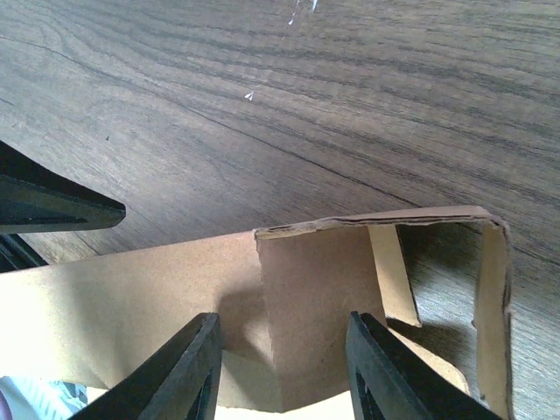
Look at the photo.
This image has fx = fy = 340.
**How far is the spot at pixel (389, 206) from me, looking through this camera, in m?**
about 0.17 m

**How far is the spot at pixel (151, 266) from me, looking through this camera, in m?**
about 0.11 m

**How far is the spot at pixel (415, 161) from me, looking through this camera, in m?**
about 0.16 m

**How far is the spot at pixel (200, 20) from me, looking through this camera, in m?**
about 0.23 m

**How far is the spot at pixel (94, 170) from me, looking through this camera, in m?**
about 0.28 m

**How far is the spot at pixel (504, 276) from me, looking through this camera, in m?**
about 0.14 m

